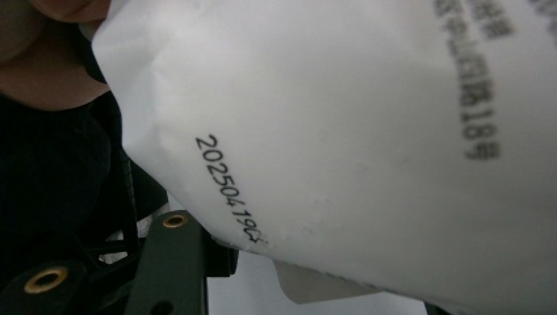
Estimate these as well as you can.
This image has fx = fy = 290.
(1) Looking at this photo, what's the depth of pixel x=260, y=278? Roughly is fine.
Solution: 18 cm
